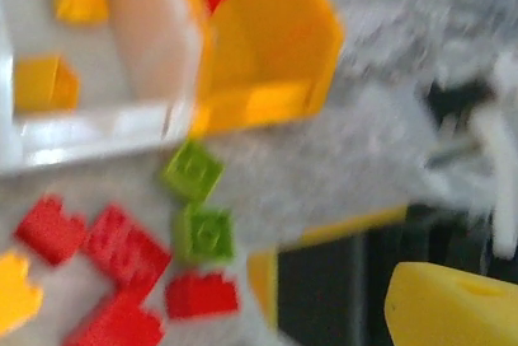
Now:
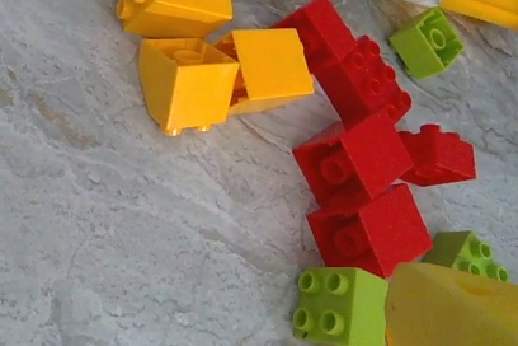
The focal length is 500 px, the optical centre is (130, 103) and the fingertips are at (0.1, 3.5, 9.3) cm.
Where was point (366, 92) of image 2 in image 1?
[116, 265]
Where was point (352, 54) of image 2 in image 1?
[95, 234]
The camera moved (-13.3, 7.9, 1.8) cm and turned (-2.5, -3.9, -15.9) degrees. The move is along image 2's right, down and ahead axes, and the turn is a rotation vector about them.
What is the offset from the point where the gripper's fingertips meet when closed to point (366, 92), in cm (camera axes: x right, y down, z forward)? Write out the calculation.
Match in image 1: (116, 265)
Lens distortion: small
With the camera's turn undone = (116, 265) rotated by (2.5, 3.9, 15.9) degrees = (109, 236)
Parallax in x = 109 − 366 = -257 px
Pixels from centre = 109 − 130 = -21 px
Depth = (focal length × move right − pixels from centre × move ahead) / parallax = (500 × (-13.3) − (-21) × 1.8) / (-257) = (-6650 − (-37.8)) / (-257) = -6612.2 / (-257) = 25.7 cm
Right of the camera = (x − centre x) × depth / focal length = (366 − 130) × 25.7 / 500 = 12.1 cm
Down from the camera = (y − centre y) × depth / focal length = (92 − 103) × 25.7 / 500 = -0.6 cm
From the fingertips = (right, down, depth) − fingertips = (12.1, -0.6, 25.7) − (0.1, 3.5, 9.3) = (12.0, -4.1, 16.4) cm
Is that point where the fingertips would close? no
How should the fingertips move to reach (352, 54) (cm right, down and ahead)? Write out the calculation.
Match in image 1: (95, 234)
Lens distortion: small
With the camera's turn undone = (95, 234) rotated by (2.5, 3.9, 15.9) degrees = (98, 201)
Parallax in x = 98 − 352 = -254 px
Pixels from centre = 98 − 130 = -32 px
Depth = (focal length × move right − pixels from centre × move ahead) / parallax = (500 × (-13.3) − (-32) × 1.8) / (-254) = (-6650 − (-57.6)) / (-254) = -6592.4 / (-254) = 26.0 cm
Right of the camera = (x − centre x) × depth / focal length = (352 − 130) × 26.0 / 500 = 11.5 cm
Down from the camera = (y − centre y) × depth / focal length = (54 − 103) × 26.0 / 500 = -2.5 cm
From the fingertips = (right, down, depth) − fingertips = (11.5, -2.5, 26.0) − (0.1, 3.5, 9.3) = (11.4, -6.0, 16.7) cm
Is that point where the fingertips would close? no
